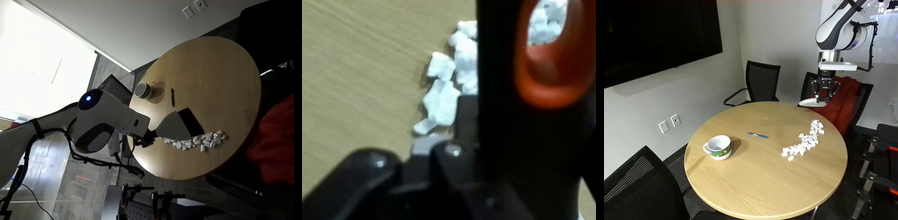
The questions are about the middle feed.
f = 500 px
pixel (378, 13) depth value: 41.2 centimetres.
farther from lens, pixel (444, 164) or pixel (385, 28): Pixel (385, 28).
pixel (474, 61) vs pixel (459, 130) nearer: Pixel (459, 130).
